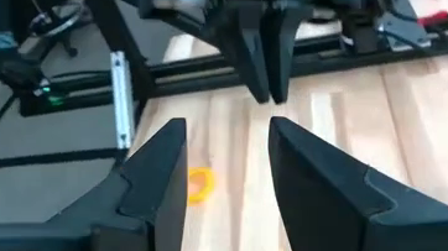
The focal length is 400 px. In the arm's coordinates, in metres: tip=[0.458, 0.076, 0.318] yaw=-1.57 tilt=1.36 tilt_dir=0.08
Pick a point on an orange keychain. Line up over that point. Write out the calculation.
Orange keychain: at (197, 172)
Going straight down, the gripper lands: below the image
Offset right in the image ≈ -0.129 m
Offset up in the image ≈ 0.288 m
Image right, in the arm's axes = (cos(yaw), sin(yaw)) = (cos(-1.57), sin(-1.57)) = (0.001, -1.000)
Image up, in the arm's axes = (-sin(yaw), cos(yaw)) = (1.000, 0.001)
Move = offset right × image right + offset up × image up = -0.129 × (0.001, -1.000) + 0.288 × (1.000, 0.001) = (0.288, 0.129) m
New position = tip + move = (0.458, 0.076) + (0.288, 0.129) = (0.746, 0.205) m
Distance to move = √(0.288² + 0.129²) = 0.316 m
Lined up already (within 0.02 m)? 0.316 ≥ 0.02, so no
